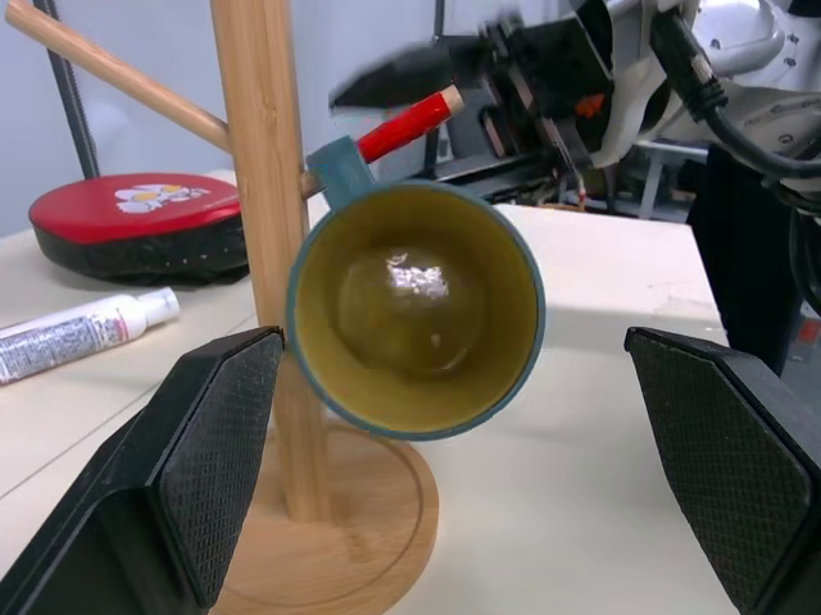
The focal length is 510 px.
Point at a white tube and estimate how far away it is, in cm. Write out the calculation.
Pixel: (77, 336)
Edges: (77, 306), (93, 354)
Size in pixels = sqrt((93 - 77)^2 + (354 - 306)^2) = 51 px
Physical size: about 3.9 cm
Distance = focal length * physical size / size in pixels = 510 * 3.9 / 51 = 39.0 cm
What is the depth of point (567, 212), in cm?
74.3
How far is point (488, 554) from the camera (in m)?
0.24
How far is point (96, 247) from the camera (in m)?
0.47
